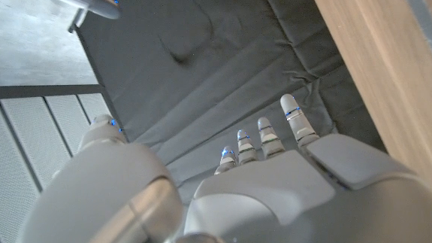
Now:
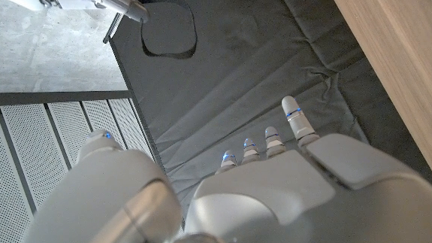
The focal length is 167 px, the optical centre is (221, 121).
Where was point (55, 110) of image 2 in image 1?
[11, 108]
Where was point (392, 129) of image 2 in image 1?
[366, 134]
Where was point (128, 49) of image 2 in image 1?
[98, 41]
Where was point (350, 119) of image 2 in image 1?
[329, 123]
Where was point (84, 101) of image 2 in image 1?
[48, 97]
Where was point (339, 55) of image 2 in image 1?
[321, 61]
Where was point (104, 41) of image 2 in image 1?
[70, 30]
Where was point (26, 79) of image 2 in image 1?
out of view
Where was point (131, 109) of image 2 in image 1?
[105, 107]
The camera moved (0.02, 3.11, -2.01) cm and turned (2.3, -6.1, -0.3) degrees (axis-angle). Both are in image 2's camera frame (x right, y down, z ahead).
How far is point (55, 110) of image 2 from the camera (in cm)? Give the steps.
Match in image 1: (11, 108)
Lens distortion: small
Without the rotation = (11, 108) rotated by (-2.3, 6.1, 0.3) degrees = (52, 115)
Shift in y = 115 − 110 = 5 px, too small to triangulate
Depth ≈ 115.7 cm
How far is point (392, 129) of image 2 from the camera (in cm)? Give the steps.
Match in image 1: (366, 134)
Lens distortion: small
Without the rotation = (366, 134) rotated by (-2.3, 6.1, 0.3) degrees = (401, 143)
Shift in y = 143 − 129 = 14 px
Pixels from centre = 143 − 121 = 22 px
Depth = (focal length × move down − pixels from centre × move ahead) ÷ shift = (167 × 3.11 − 22 × (-2.01)) ÷ 14 = (519.37 − (-44.22)) ÷ 14 = 563.59 ÷ 14 = 40.3 cm
